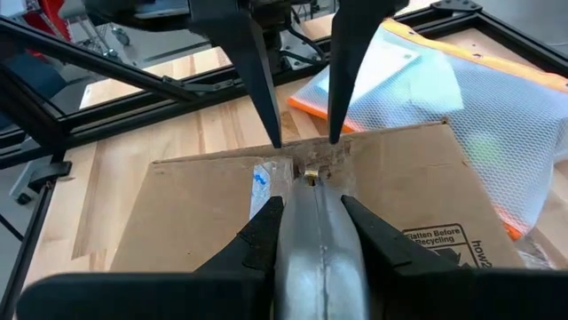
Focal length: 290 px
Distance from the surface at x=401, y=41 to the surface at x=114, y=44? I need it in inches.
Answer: 99.6
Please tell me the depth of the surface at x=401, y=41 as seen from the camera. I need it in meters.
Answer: 0.437
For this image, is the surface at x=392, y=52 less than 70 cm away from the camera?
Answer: yep
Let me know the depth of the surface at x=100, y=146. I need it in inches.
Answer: 17.9
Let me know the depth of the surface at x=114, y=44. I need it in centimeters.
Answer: 230.5
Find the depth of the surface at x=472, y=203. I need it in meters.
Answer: 0.148
